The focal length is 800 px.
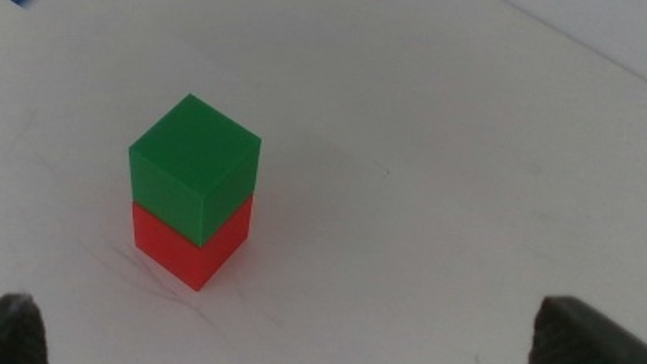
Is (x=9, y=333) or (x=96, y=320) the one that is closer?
(x=9, y=333)

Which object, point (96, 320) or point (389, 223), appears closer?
point (96, 320)

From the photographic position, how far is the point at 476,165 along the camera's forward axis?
0.565 metres

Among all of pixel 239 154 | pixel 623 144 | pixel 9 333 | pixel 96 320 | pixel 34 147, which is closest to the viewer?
pixel 9 333

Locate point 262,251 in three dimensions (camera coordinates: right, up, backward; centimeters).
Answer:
(-3.8, -4.3, -49.3)

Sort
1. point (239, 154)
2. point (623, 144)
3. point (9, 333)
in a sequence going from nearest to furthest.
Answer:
point (9, 333) → point (239, 154) → point (623, 144)

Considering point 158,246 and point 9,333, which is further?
point 158,246

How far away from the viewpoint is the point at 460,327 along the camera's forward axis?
48.9 centimetres

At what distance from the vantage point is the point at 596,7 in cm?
63.6

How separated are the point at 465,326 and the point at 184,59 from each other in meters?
0.267

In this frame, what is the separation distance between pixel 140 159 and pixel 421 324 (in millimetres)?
198

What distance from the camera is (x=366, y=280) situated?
49.5 centimetres

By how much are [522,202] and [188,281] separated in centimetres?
23.3

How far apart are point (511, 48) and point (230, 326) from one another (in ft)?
1.077

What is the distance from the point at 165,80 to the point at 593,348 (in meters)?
0.486

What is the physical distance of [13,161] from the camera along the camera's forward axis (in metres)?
0.497

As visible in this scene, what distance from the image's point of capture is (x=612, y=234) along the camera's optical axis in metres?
0.552

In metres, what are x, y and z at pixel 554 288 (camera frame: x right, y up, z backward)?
(0.141, -0.065, -0.518)

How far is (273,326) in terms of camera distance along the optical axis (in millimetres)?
466

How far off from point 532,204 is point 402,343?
0.477 ft

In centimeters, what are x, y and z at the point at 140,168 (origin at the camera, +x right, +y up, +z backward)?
(-9.4, 0.7, -40.2)

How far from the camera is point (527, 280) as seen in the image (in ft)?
1.700

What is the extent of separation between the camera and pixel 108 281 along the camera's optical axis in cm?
46.2
